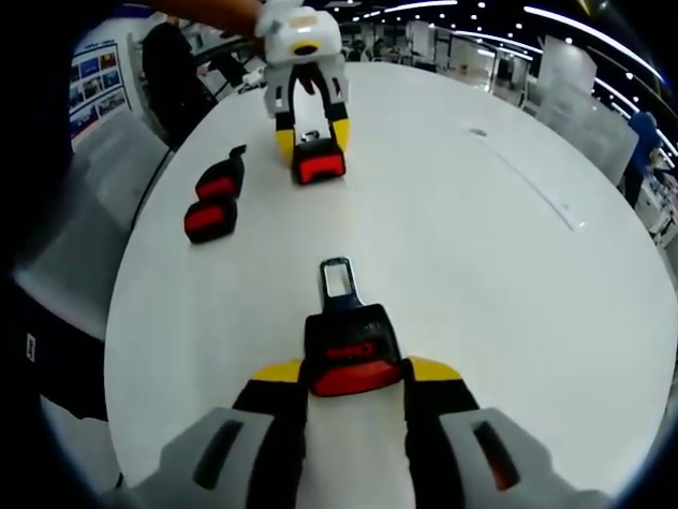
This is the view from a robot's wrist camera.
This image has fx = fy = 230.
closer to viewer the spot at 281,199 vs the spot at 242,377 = The spot at 242,377.
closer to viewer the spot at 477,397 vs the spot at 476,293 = The spot at 477,397.
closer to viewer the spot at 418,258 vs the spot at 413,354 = The spot at 413,354.
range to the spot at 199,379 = 0.119 metres.
